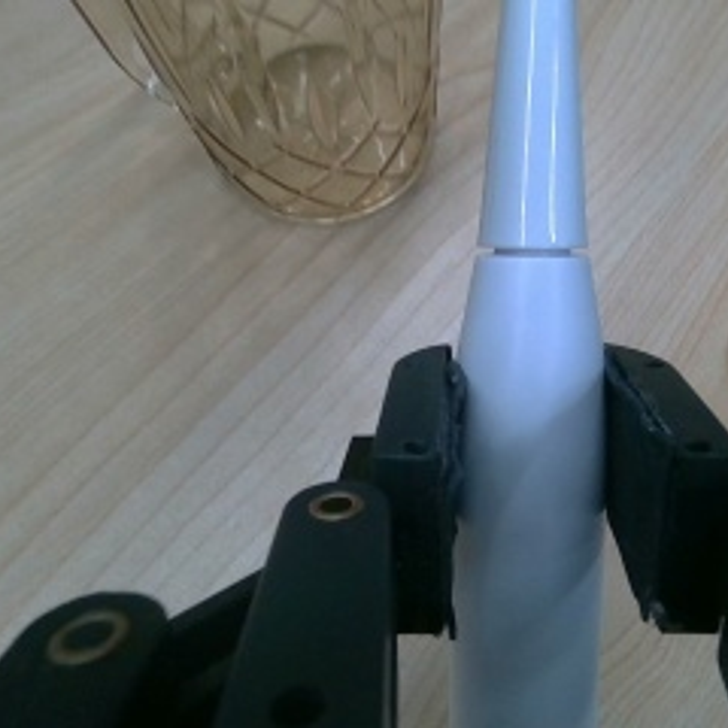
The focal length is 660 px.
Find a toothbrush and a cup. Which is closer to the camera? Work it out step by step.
Toothbrush: pixel (526, 553), depth ≈ 9.3 cm
Cup: pixel (295, 80), depth ≈ 14.9 cm
Compare the depths: 9.3 < 14.9
Answer: toothbrush
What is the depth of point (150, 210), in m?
0.20
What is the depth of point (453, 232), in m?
0.20
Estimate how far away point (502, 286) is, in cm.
9.3
